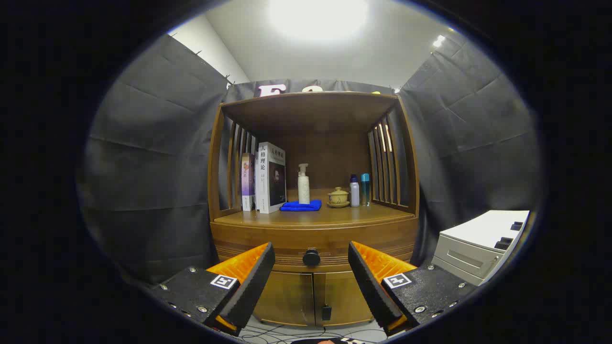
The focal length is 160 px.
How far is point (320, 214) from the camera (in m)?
0.456
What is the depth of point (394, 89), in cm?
129.3
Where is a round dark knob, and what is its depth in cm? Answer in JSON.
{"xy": [311, 258], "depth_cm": 28.7}
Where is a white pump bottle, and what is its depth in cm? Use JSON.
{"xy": [302, 179], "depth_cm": 59.5}
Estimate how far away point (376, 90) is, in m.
1.289
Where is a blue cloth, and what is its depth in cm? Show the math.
Location: (292, 206)
Endpoints: (282, 205), (321, 205)
Size in pixels = 321 - 282 = 39 px
Physical size ≈ 13.7 cm
Depth = focal length × physical size / size in pixels = 160 × 13.7 / 39 = 56.2 cm
